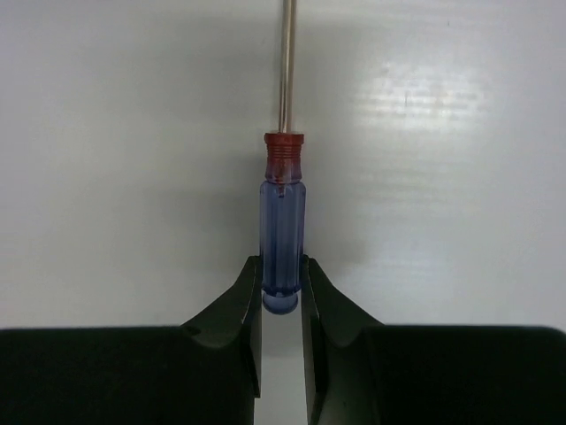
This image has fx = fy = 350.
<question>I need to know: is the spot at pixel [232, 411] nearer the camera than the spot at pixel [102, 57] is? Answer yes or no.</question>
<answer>yes</answer>
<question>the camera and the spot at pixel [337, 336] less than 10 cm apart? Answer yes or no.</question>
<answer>yes</answer>
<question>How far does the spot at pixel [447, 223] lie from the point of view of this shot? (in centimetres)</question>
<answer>That's 14.3 cm.</answer>
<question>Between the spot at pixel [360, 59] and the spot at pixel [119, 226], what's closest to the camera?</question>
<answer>I'd say the spot at pixel [360, 59].</answer>
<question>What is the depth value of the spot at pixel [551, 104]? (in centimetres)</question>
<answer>Around 12.6 cm.</answer>
